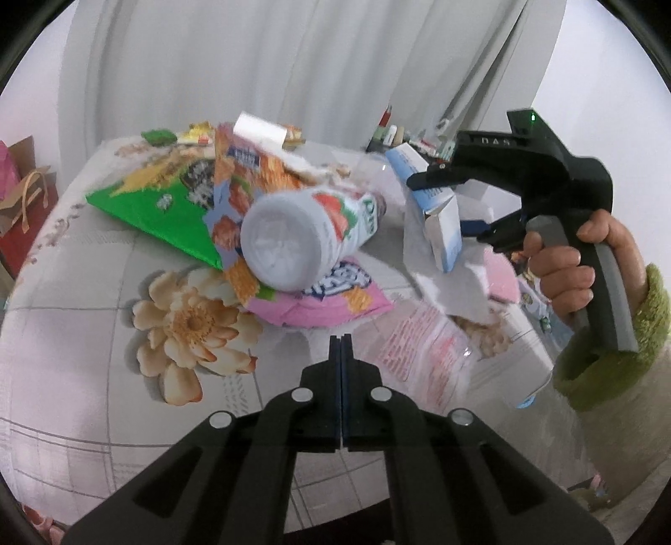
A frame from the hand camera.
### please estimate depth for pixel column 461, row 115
About 47.6 inches

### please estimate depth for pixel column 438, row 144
About 47.6 inches

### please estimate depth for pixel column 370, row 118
About 39.5 inches

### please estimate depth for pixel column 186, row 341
About 5.8 inches

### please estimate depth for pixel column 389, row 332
About 8.1 inches

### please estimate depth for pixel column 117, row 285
About 5.9 inches

